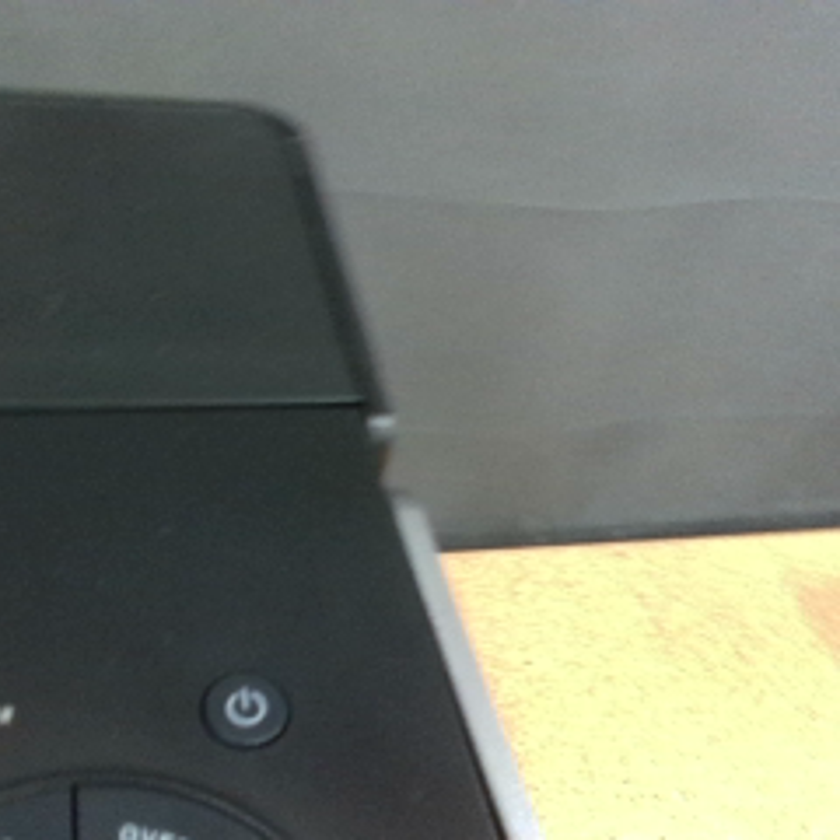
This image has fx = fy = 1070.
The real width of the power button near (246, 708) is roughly 0.012 meters.
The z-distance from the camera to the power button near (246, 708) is 0.149 meters.
